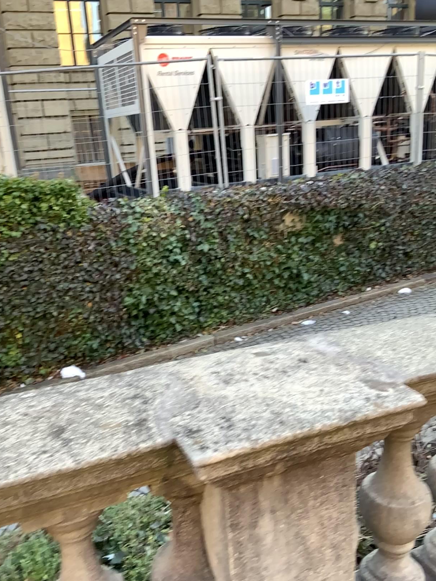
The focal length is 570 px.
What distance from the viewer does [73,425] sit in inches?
42.3

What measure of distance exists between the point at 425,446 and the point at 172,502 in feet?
3.14

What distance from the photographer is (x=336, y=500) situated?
132 cm

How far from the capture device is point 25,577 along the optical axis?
2235mm

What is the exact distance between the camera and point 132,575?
2090mm

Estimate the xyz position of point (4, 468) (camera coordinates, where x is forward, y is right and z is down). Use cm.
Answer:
(96, -36, 30)

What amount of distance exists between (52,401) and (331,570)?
0.77 meters

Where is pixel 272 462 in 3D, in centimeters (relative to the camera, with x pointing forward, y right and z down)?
(116, 11, 35)

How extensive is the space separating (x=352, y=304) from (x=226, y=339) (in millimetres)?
462

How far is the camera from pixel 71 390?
1.23 meters

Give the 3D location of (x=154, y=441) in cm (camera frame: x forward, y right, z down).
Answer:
(104, -12, 28)

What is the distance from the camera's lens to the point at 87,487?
1.05 m

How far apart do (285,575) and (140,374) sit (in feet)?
1.86

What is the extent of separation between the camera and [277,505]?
1235 mm

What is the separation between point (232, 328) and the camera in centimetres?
166

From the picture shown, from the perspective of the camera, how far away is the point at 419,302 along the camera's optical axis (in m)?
1.82

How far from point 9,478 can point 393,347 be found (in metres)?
0.95

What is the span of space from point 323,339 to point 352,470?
33cm
